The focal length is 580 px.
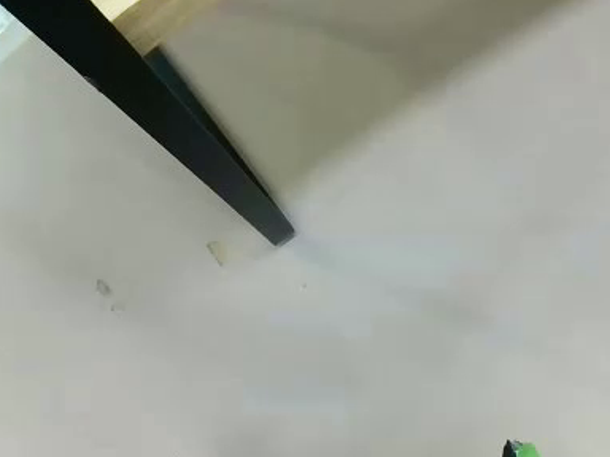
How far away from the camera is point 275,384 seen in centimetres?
24.3

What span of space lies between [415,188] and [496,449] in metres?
0.120

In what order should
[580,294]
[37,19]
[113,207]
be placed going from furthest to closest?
[113,207]
[580,294]
[37,19]

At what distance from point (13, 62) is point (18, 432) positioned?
22.1 cm

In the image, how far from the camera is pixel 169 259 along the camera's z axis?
266 mm

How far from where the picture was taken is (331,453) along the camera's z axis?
0.232 m

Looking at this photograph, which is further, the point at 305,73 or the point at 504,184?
the point at 305,73

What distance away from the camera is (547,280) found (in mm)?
234

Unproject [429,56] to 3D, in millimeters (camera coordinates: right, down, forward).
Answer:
(61, -85, 270)

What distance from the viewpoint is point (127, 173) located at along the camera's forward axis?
11.10 inches

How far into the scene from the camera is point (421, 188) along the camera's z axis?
254 millimetres

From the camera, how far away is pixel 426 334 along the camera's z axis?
0.238 m

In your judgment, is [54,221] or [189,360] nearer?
[189,360]

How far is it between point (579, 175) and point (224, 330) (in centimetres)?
17.7

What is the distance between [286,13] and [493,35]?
10.6 centimetres

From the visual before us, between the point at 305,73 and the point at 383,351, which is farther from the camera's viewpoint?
the point at 305,73

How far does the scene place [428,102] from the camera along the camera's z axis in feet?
0.867

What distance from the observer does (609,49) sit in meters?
0.256

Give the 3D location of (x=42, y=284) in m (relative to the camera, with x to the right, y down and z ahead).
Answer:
(-0.136, 0.027, 0.276)

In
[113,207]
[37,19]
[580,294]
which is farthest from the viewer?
[113,207]

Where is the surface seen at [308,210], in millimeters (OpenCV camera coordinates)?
(2, -8, 260)

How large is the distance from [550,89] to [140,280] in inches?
8.54

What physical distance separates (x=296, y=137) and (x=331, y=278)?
0.070 m
